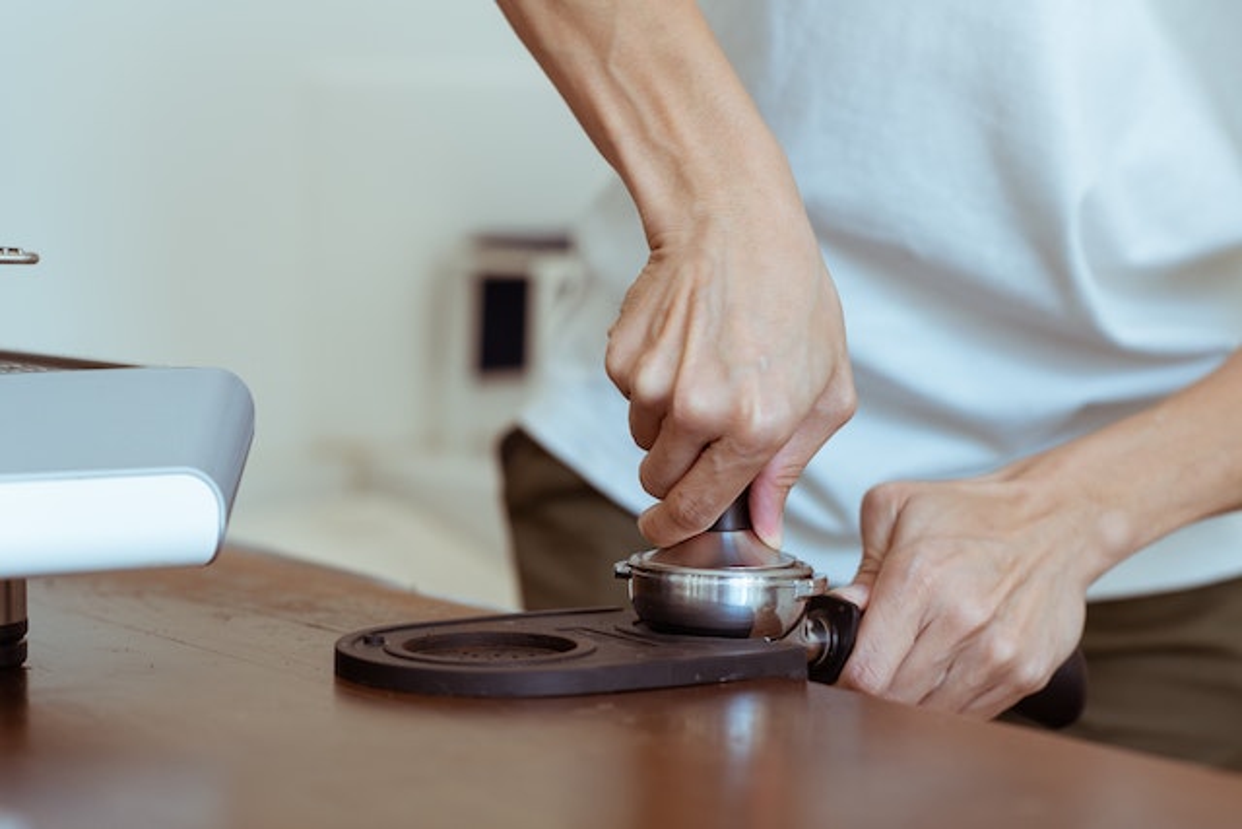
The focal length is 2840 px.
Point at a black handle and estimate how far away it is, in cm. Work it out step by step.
Position in the image: (1031, 707)
Edges: (808, 622), (1085, 703)
Apparent size = √((1085 − 808)² + (703 − 622)²) = 289 px
True size ≈ 11.6 cm
Distance = focal length × true size / apparent size = 2840 × 11.6 / 289 = 114.0 cm
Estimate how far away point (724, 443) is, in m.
1.01
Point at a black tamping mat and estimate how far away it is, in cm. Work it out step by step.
Position in the image: (554, 655)
Edges: (336, 655), (806, 655)
Apparent size = 806 − 336 = 470 px
True size ≈ 15.9 cm
Distance = focal length × true size / apparent size = 2840 × 15.9 / 470 = 96.1 cm
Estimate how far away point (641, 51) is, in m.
1.07
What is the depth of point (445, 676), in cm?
93.2
